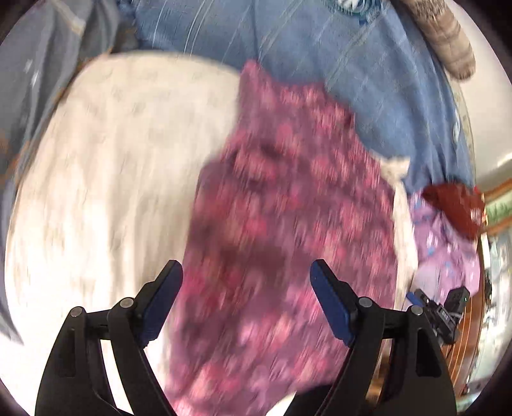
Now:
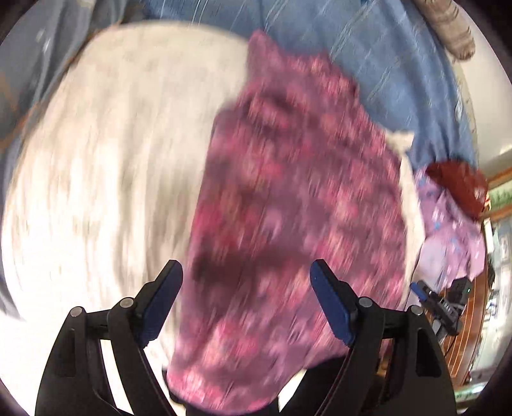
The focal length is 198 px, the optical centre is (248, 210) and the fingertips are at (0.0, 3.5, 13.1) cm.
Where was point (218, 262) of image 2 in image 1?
[201, 321]
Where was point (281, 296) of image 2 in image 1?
[262, 343]
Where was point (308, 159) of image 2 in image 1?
[295, 208]
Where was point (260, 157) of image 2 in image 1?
[245, 213]
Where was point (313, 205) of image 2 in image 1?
[298, 256]
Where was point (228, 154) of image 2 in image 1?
[211, 217]
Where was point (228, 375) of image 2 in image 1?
[213, 406]
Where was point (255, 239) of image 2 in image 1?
[237, 297]
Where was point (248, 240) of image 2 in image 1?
[230, 298]
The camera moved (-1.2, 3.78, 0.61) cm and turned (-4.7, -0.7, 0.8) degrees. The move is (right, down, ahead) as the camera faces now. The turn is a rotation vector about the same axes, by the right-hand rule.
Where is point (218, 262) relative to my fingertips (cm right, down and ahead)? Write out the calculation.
In image 1: (201, 321)
Lens distortion: too large to triangulate
Depth by eye ~ 13.8 cm
Right of the camera ~ -2.2 cm
Down from the camera ~ 3.8 cm
Offset = (right, down, depth) - fingertips = (-2.2, 3.8, 13.8) - (0.0, 3.5, 13.1) = (-2.2, 0.3, 0.7) cm
Would closing now pinch that exact spot? maybe
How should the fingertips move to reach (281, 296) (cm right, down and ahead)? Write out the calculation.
In image 1: (262, 343)
Lens distortion: too large to triangulate
Depth by eye ~ 16.0 cm
Right of the camera ~ 2.9 cm
Down from the camera ~ 7.6 cm
Offset = (right, down, depth) - fingertips = (2.9, 7.6, 16.0) - (0.0, 3.5, 13.1) = (2.9, 4.1, 2.9) cm
Would closing now pinch that exact spot? no
